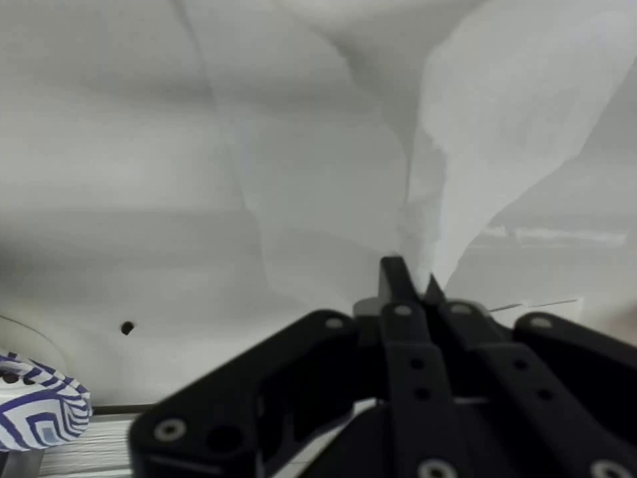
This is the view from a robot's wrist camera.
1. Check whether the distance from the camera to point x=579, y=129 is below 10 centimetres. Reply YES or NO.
NO
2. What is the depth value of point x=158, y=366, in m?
0.344 metres
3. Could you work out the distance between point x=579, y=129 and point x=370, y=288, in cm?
13.9 centimetres
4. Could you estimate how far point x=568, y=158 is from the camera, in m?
0.230 metres
